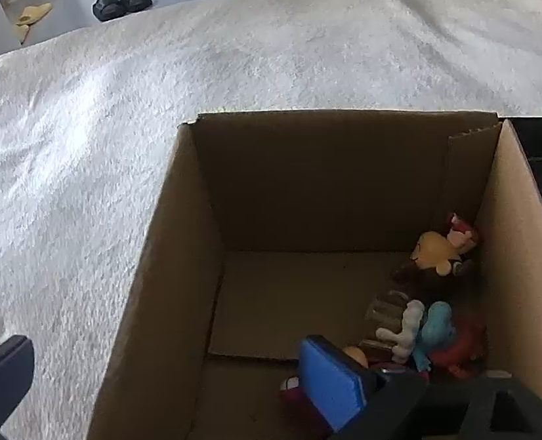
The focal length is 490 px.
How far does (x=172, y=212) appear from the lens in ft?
0.602

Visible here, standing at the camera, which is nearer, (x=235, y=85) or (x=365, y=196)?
(x=365, y=196)

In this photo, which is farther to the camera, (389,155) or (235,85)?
(235,85)

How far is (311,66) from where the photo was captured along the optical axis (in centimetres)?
43.3

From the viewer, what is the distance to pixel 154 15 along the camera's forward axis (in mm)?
587

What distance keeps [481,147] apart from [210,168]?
0.123m

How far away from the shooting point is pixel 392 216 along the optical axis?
0.233 meters

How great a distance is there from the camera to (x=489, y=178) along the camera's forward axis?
8.10 inches

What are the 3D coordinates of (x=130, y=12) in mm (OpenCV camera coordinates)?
(-531, -841, 1773)

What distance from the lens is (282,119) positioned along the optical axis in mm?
201

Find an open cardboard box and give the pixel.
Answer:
[162, 261]

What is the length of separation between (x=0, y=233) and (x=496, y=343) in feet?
1.095

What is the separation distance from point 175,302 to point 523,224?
138mm

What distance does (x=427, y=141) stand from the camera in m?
0.201

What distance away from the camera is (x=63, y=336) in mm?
251

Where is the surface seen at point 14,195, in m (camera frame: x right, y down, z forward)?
(-0.211, -0.021, 0.363)

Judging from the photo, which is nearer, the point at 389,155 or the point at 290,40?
the point at 389,155

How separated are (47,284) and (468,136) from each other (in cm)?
25.2
